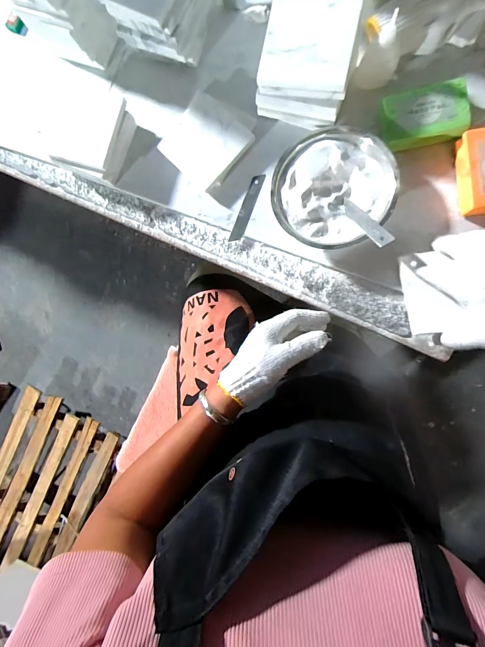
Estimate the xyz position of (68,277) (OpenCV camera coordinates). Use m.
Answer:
(-0.727, -0.191, 1.273)

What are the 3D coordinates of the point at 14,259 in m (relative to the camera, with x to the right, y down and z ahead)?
(-0.904, -0.253, 1.210)

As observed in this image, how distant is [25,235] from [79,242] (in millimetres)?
191

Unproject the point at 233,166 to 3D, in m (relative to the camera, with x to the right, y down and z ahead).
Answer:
(-0.012, -0.220, 0.428)

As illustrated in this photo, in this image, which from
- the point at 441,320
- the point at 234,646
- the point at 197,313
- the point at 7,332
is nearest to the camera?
the point at 234,646

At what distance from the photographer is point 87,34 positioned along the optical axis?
0.410 m

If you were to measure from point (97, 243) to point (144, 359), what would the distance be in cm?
51.8

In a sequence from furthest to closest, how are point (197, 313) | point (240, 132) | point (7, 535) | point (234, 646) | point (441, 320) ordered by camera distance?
point (7, 535)
point (197, 313)
point (240, 132)
point (441, 320)
point (234, 646)

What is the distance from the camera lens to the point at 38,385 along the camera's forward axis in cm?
119.6

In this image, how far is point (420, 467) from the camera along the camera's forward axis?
42.66 inches

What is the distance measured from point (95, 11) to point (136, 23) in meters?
0.063

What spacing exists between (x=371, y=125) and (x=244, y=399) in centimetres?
38.6

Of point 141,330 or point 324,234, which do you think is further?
point 141,330

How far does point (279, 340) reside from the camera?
0.374 meters

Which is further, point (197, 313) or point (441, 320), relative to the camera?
point (197, 313)

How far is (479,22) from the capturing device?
14.98 inches

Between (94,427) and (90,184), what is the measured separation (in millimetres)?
907

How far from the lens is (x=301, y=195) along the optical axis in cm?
38.5

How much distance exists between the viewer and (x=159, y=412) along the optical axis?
60.6 cm

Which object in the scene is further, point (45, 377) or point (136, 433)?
point (45, 377)

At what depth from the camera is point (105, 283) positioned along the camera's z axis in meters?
1.264

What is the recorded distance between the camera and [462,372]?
1159 millimetres

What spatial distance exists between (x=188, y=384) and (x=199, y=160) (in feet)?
1.138
